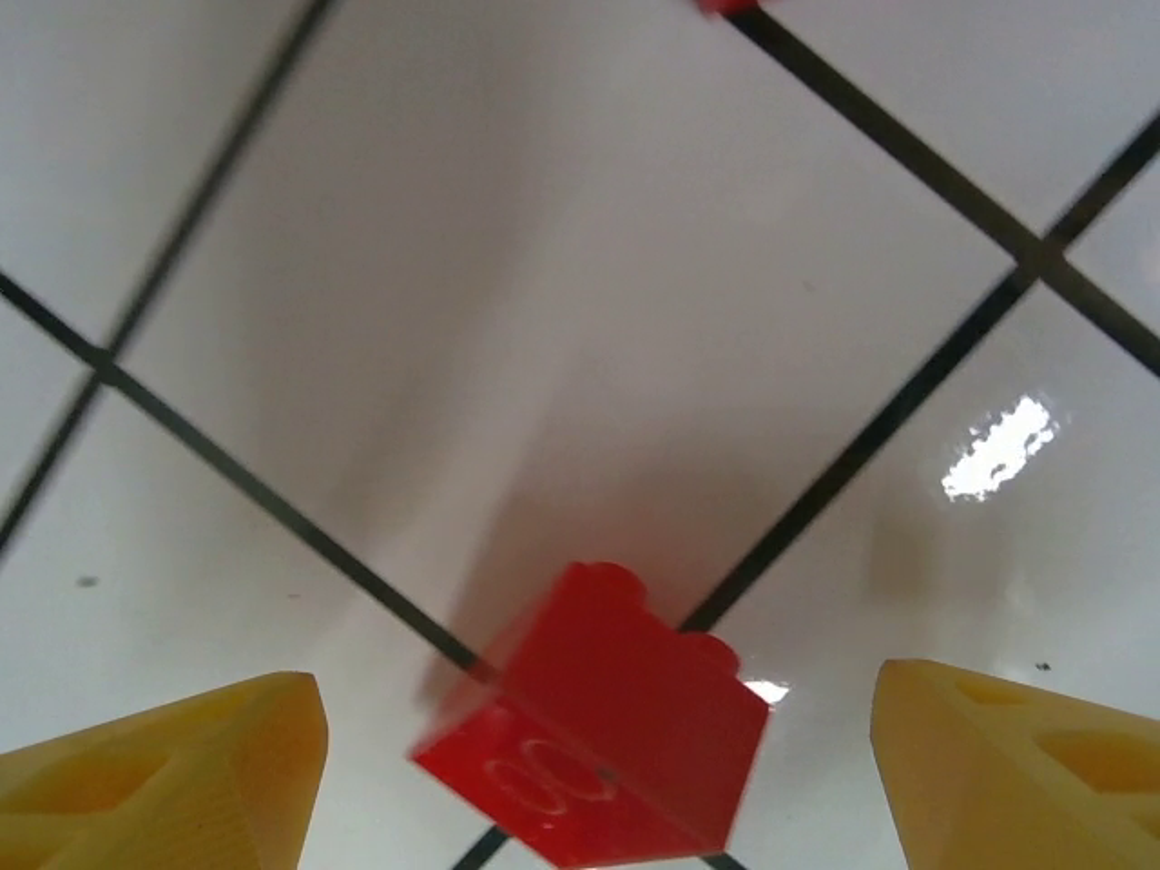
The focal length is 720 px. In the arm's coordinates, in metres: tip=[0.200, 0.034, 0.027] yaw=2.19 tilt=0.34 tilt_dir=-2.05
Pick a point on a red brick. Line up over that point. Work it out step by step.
Red brick: pixel (599, 724)
Where the gripper would land: (595, 706)
Gap right in the image ≈ 0.002 m
Gap up in the image ≈ 0.002 m
Image right, in the arm's axes = (cos(yaw), sin(yaw)) = (cos(2.19), sin(2.19)) = (-0.580, 0.814)
Image up, in the arm's axes = (-sin(yaw), cos(yaw)) = (-0.814, -0.580)
Move = gap right * image right + gap up * image up = 0.002 * (-0.580, 0.814) + 0.002 * (-0.814, -0.580) = (-0.003, 0.000) m
Goal = tip + move = (0.200, 0.034) + (-0.003, 0.000) = (0.197, 0.034) m
Length of the move = sqrt((-0.003)^2 + 0.000^2) = 0.003 m
Already lined up (within 0.02 m)? 0.003 < 0.02, so yes
